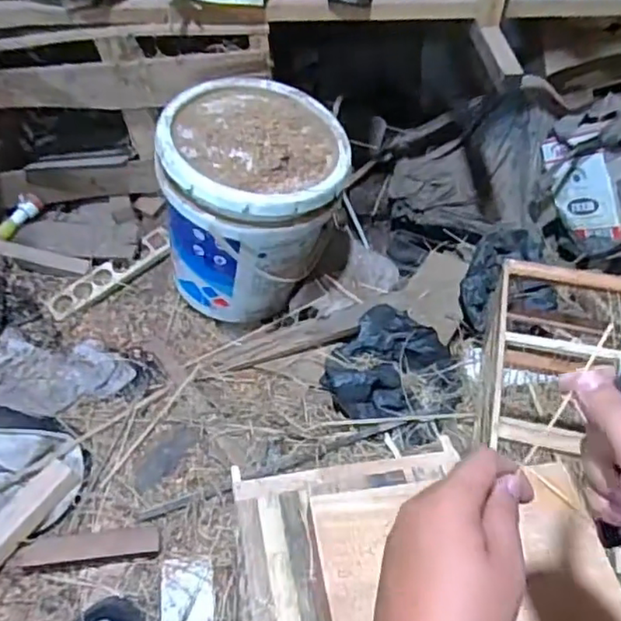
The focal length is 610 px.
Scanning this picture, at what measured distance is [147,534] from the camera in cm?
87.4

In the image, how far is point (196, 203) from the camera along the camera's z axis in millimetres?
882

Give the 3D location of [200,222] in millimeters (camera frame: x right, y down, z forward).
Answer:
(-163, -130, 899)

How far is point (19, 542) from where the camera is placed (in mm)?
848

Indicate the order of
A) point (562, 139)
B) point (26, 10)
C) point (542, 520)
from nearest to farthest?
point (542, 520), point (26, 10), point (562, 139)

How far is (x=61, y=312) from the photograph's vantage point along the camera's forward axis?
44.23 inches

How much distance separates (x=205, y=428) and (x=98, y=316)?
336 mm

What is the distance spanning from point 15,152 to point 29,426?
2.394 ft

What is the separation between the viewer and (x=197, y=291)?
113.3 centimetres

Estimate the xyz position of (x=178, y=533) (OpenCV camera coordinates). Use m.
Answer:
(-0.188, 0.317, 0.866)

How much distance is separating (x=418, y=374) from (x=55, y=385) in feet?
1.985

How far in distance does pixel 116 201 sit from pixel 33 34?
35.8cm

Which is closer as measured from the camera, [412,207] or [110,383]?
[110,383]

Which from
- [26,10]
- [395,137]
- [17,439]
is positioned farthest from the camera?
[395,137]

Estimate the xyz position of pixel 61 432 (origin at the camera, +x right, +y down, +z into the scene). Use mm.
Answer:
(-377, 184, 920)

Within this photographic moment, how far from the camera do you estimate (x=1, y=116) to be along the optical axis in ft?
4.240

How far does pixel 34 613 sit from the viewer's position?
810 mm

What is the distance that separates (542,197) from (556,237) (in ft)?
0.335

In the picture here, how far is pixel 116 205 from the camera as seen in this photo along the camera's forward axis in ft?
4.201

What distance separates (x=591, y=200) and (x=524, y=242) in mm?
184

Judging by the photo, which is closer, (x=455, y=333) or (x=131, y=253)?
(x=455, y=333)

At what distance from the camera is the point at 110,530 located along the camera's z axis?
0.875 meters

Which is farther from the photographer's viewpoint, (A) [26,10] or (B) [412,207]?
(B) [412,207]
